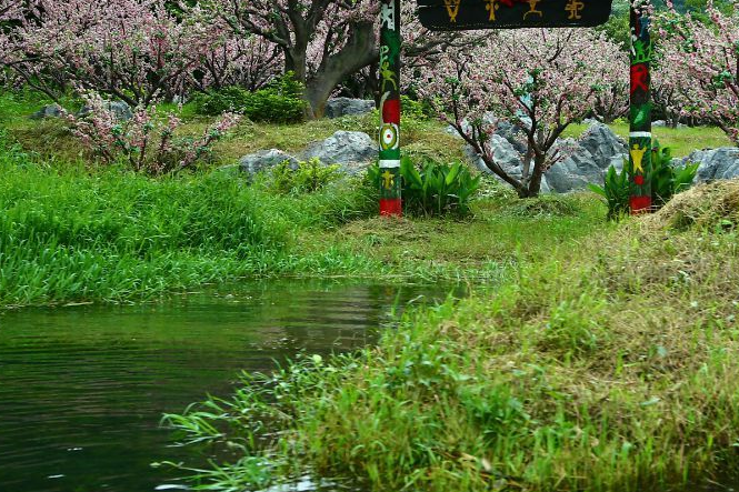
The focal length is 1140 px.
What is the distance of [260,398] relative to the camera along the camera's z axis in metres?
5.53

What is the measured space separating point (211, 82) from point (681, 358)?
62.5ft

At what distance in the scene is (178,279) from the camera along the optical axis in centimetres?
983

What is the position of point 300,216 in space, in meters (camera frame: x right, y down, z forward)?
(-0.80, -0.36, 13.50)

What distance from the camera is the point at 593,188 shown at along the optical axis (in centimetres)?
1350

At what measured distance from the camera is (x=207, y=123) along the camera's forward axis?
789 inches

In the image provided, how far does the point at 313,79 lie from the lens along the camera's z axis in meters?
22.3

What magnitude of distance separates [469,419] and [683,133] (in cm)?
2052

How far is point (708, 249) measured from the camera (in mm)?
7103

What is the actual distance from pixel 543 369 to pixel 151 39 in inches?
616

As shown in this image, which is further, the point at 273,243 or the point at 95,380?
the point at 273,243

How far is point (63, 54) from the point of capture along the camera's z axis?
20.7 metres

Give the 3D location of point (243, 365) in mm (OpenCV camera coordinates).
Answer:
(-690, 654, 6506)

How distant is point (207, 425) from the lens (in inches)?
202

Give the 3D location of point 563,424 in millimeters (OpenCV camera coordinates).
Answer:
(733, 666, 4360)

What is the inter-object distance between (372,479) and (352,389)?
2.37ft

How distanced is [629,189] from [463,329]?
7.81 meters

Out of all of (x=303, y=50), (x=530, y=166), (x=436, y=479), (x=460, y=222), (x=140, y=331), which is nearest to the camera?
(x=436, y=479)

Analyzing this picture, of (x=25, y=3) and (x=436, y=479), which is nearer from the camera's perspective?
(x=436, y=479)

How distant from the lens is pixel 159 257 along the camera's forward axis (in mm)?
10260

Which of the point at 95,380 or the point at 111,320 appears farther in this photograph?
the point at 111,320

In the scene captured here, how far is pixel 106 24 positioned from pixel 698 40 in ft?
36.1

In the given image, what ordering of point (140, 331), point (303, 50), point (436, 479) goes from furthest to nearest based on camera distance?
1. point (303, 50)
2. point (140, 331)
3. point (436, 479)
